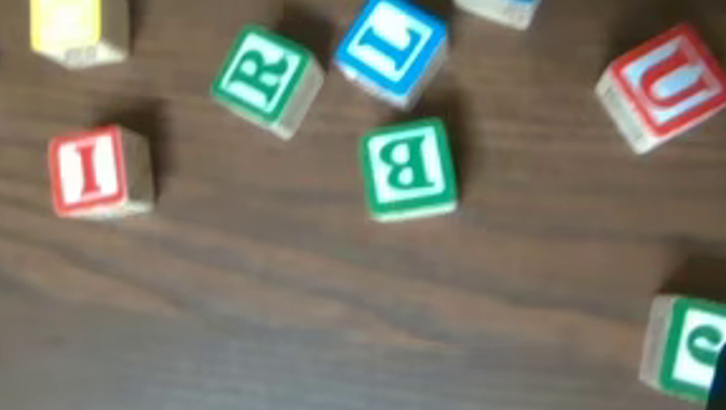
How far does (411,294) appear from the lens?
31.4 centimetres

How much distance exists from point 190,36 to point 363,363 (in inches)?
5.87

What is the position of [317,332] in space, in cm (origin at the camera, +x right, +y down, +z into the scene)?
(-1.8, 4.8, 31.7)

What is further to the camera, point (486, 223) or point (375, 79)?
point (486, 223)

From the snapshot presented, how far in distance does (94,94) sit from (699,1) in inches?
9.48

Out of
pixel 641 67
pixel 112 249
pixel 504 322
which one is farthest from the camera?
pixel 112 249

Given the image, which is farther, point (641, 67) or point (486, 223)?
point (486, 223)

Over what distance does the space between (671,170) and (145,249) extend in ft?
0.663

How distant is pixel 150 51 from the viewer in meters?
0.337

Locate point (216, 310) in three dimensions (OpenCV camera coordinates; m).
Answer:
(-0.058, 0.041, 0.323)

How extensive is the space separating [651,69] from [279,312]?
6.27 inches

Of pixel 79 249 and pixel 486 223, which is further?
pixel 79 249

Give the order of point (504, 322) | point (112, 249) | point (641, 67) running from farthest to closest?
point (112, 249), point (504, 322), point (641, 67)

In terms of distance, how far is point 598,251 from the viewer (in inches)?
12.09

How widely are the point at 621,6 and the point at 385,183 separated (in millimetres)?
114

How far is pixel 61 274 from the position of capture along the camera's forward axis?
1.092ft

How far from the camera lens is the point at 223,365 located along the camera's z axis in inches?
12.63

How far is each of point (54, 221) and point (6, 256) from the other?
26 millimetres

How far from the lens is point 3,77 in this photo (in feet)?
1.132

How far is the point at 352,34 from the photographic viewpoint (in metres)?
0.295

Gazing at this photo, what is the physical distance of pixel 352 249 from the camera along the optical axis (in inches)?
12.54

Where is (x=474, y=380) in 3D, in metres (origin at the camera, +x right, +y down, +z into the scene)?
(0.039, 0.063, 0.309)

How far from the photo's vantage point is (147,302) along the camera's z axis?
0.327m
